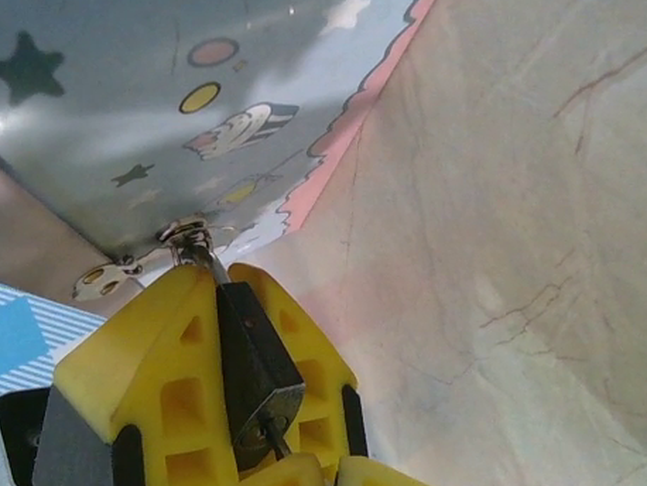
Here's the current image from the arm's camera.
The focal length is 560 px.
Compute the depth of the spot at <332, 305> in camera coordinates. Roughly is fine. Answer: Its depth is about 9in.
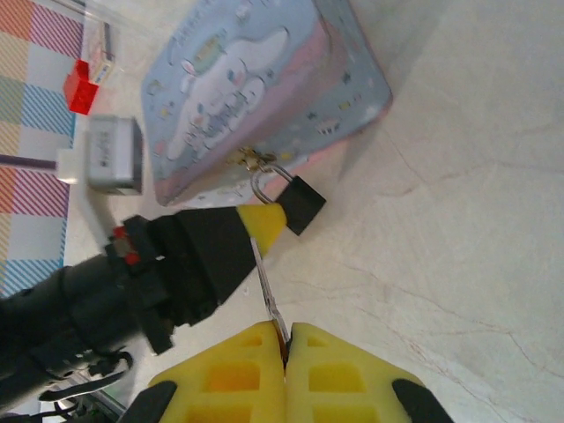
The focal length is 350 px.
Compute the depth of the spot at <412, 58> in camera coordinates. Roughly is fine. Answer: Its depth is about 8in.
